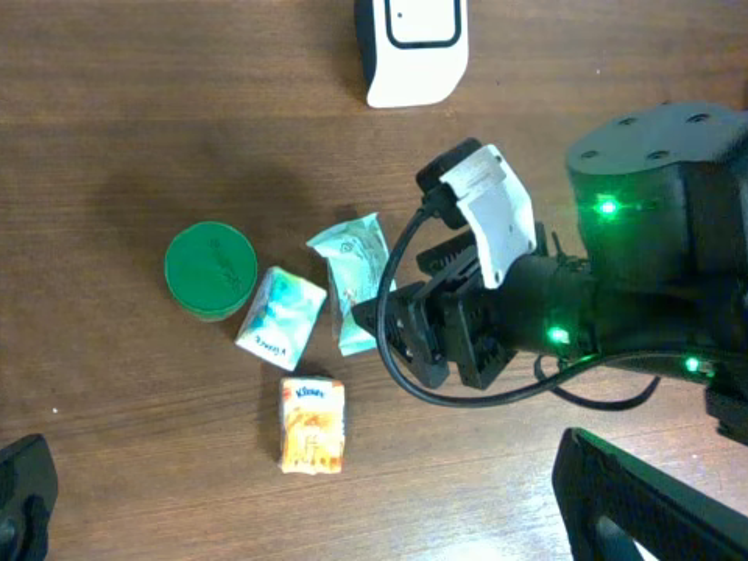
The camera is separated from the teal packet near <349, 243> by 42.1cm.
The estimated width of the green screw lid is 6.7cm.
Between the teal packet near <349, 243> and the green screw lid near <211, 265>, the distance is 12.1cm.
